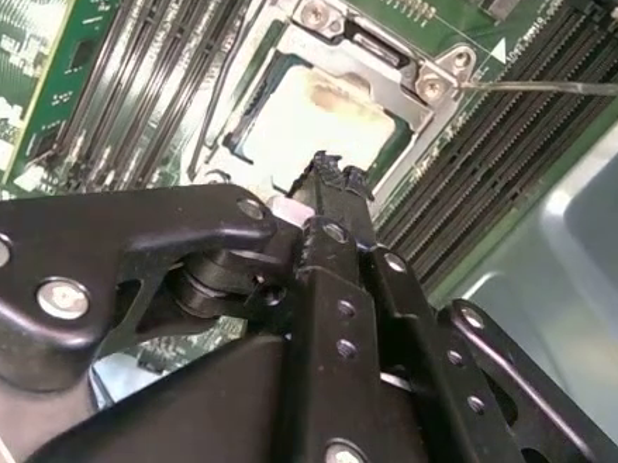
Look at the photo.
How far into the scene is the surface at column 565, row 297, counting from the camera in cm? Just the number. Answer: 19.2
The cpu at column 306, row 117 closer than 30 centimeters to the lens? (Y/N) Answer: Y.
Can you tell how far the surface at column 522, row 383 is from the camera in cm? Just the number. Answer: 10.6
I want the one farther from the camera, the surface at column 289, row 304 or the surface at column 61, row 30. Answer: surface at column 61, row 30
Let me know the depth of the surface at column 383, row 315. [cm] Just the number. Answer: 10.9
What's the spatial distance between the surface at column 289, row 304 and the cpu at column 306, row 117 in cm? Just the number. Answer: 10.6
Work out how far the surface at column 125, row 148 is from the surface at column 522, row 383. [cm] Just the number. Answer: 15.4
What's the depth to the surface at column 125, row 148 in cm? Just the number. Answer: 20.0
